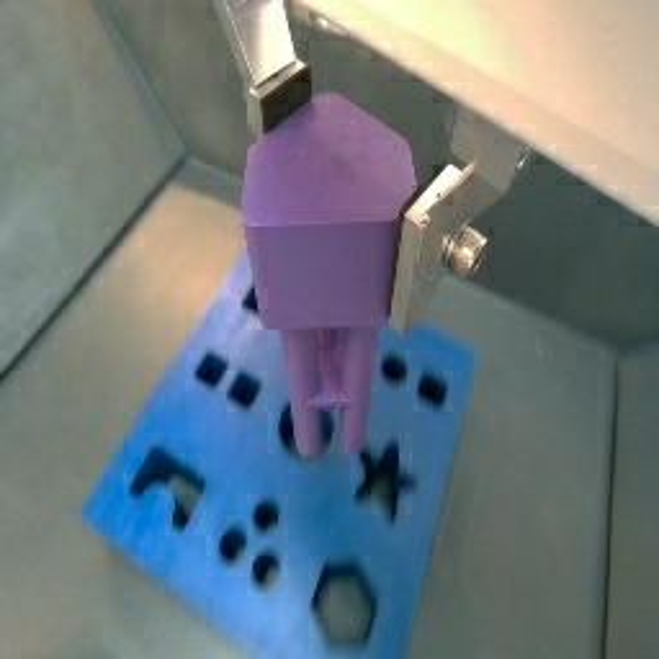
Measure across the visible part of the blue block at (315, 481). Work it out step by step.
Physical size ~ 22.9 cm
Edges: (142, 413), (434, 528)
Size in the image = sqrt((434 - 142)**2 + (528 - 413)**2) = 314 px
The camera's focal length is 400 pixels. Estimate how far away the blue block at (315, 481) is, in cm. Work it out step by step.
Distance from the camera = focal length * physical size / size in the image = 400 * 22.9 / 314 = 29.2 cm
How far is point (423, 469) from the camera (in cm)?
29.5
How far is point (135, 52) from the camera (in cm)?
49.1
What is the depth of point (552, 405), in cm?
37.3
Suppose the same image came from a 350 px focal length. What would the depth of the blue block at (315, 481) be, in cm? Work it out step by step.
Distance from the camera = focal length * physical size / size in the image = 350 * 22.9 / 314 = 25.5 cm
